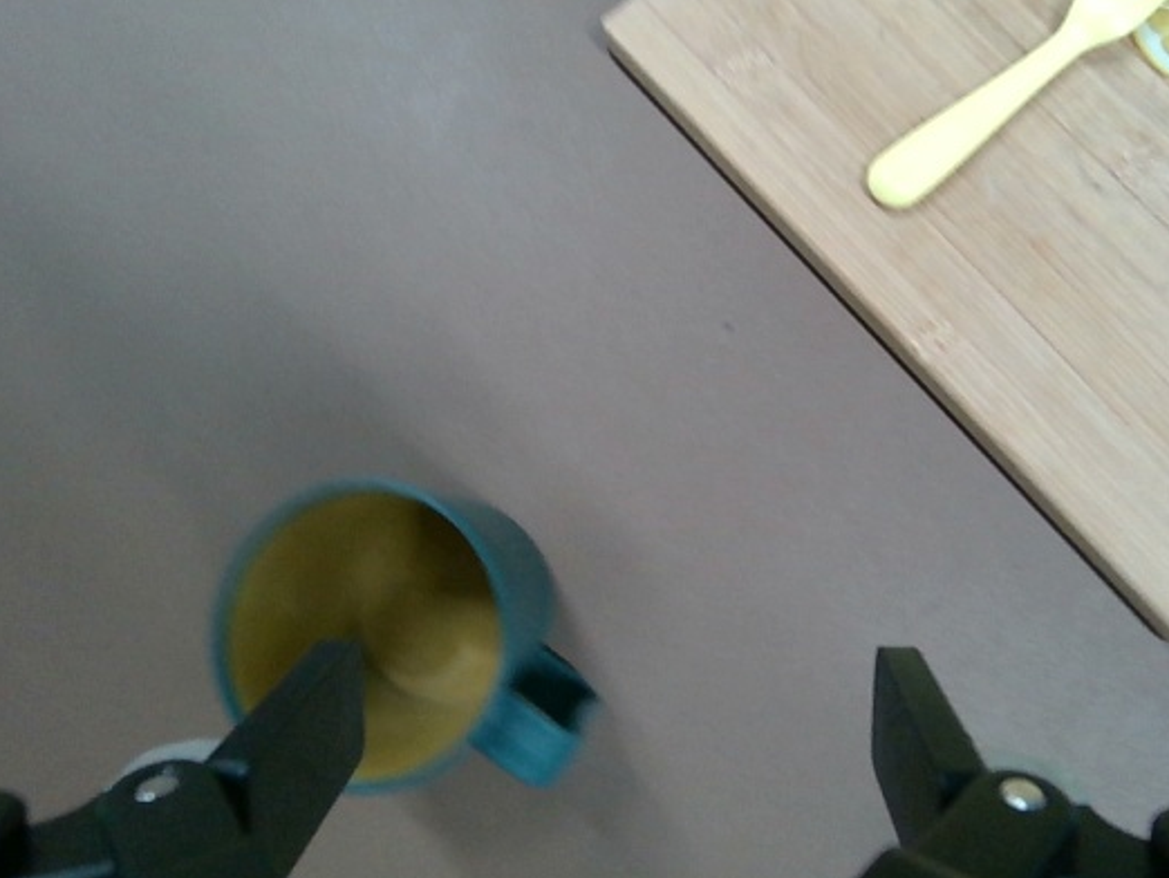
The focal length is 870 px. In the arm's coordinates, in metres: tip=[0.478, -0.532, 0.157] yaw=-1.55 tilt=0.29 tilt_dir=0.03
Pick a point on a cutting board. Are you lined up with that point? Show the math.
Cutting board: at (1138, 294)
Going straight down, the gripper lands at: (651, 617)
Gap right in the picture ≈ 0.189 m
Gap up in the picture ≈ 0.117 m
Picture right, in the arm's axes = (cos(yaw), sin(yaw)) = (cos(-1.55), sin(-1.55)) = (0.021, -1.000)
Picture up, in the arm's axes = (-sin(yaw), cos(yaw)) = (1.000, 0.021)
Move = gap right · picture right + gap up · picture up = 0.189 · (0.021, -1.000) + 0.117 · (1.000, 0.021) = (0.121, -0.187) m
Goal = tip + move = (0.478, -0.532) + (0.121, -0.187) = (0.599, -0.719) m
Distance to move = √(0.121² + (-0.187)²) = 0.223 m
Lined up (within 0.02 m)? 0.223 ≥ 0.02, so no
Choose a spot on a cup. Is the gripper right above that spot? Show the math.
Cup: at (415, 574)
Going straight down, the gripper lands at: (651, 617)
Gap right in the picture ≈ -0.090 m
Gap up in the picture ≈ 0.017 m
Picture right, in the arm's axes = (cos(yaw), sin(yaw)) = (cos(-1.55), sin(-1.55)) = (0.021, -1.000)
Picture up, in the arm's axes = (-sin(yaw), cos(yaw)) = (1.000, 0.021)
Move = gap right · picture right + gap up · picture up = -0.090 · (0.021, -1.000) + 0.017 · (1.000, 0.021) = (0.015, 0.090) m
Goal = tip + move = (0.478, -0.532) + (0.015, 0.090) = (0.493, -0.442) m
Distance to move = √(0.015² + 0.090²) = 0.091 m
Lined up (within 0.02 m)? 0.091 ≥ 0.02, so no
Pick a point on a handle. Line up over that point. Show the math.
Handle: at (903, 175)
Going straight down, the gripper lands at: (651, 617)
Gap right in the picture ≈ 0.100 m
Gap up in the picture ≈ 0.164 m
Picture right, in the arm's axes = (cos(yaw), sin(yaw)) = (cos(-1.55), sin(-1.55)) = (0.021, -1.000)
Picture up, in the arm's axes = (-sin(yaw), cos(yaw)) = (1.000, 0.021)
Move = gap right · picture right + gap up · picture up = 0.100 · (0.021, -1.000) + 0.164 · (1.000, 0.021) = (0.166, -0.097) m
Goal = tip + move = (0.478, -0.532) + (0.166, -0.097) = (0.644, -0.629) m
Distance to move = √(0.166² + (-0.097)²) = 0.192 m
Lined up before moving (within 0.02 m)? 0.192 ≥ 0.02, so no
